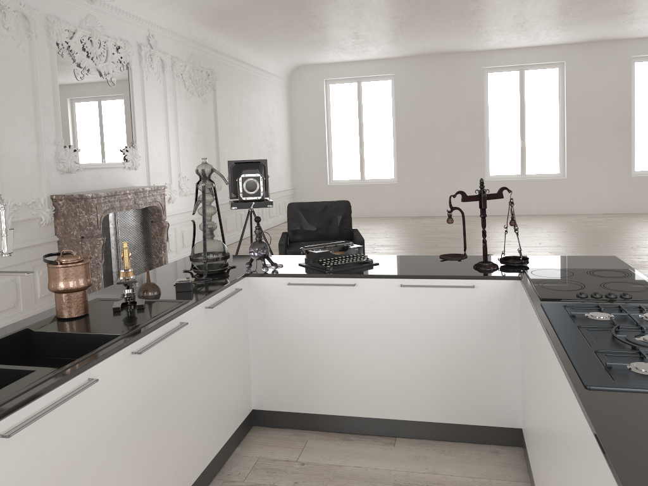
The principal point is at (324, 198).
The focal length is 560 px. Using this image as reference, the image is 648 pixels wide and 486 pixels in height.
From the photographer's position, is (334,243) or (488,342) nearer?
(488,342)

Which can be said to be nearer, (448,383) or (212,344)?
(212,344)

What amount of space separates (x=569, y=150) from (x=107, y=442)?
12.6 metres

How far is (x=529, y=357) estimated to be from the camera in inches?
96.7

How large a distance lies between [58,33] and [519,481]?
5.86m

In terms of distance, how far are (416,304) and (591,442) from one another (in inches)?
64.5

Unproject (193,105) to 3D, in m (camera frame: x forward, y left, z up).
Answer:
(8.96, 2.08, 1.48)

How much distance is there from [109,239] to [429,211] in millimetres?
8418

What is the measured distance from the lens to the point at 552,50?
41.3 feet

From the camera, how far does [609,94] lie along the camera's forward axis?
12.4 m

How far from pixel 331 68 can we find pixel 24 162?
9358mm

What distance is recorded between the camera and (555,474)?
1.80m

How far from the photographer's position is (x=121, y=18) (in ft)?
23.1

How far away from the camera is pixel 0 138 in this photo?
5.17 metres

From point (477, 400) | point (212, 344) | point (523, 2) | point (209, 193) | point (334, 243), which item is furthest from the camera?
point (523, 2)

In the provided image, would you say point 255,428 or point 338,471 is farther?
point 255,428

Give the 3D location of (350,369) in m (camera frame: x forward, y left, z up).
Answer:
(3.03, -0.15, -0.93)

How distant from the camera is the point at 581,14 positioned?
9.74 meters

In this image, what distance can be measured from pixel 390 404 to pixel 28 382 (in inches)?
74.4

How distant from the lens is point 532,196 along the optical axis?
12.9m

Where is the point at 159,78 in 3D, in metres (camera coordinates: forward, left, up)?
(7.94, 2.33, 1.70)

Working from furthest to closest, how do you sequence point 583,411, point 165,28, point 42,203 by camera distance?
point 165,28, point 42,203, point 583,411

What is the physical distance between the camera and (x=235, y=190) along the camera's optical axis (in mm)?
6999
